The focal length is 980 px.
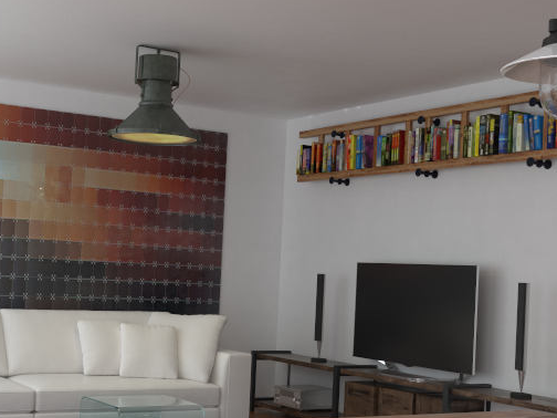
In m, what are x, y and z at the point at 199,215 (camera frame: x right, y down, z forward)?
(-0.66, 0.05, 8.13)

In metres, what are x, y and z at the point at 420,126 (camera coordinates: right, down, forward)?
(1.02, -0.59, 7.20)

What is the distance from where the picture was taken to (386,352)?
7018 mm

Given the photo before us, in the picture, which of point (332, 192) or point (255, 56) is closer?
point (255, 56)

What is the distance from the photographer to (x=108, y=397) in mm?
5856

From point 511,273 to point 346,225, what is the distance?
5.80 feet

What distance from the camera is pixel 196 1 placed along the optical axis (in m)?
4.98

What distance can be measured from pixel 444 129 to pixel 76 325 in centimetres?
286

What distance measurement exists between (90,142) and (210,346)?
2008 mm

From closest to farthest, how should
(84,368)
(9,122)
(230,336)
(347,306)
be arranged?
(84,368)
(9,122)
(347,306)
(230,336)

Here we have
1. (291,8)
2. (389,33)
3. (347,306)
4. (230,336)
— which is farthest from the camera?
(230,336)

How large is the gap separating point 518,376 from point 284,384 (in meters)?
2.88

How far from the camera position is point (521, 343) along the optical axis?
19.3ft

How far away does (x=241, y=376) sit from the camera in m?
6.64

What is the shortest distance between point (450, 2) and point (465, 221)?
2.22m

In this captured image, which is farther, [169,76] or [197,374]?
[197,374]

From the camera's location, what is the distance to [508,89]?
21.4 ft

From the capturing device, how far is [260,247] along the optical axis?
27.8 feet

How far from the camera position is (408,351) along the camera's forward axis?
22.4 feet

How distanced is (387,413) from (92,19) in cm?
333

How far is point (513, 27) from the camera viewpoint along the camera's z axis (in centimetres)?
528

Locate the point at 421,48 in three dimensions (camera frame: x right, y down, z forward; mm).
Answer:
(827, -931, 5809)

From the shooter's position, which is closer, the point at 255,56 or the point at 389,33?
the point at 389,33
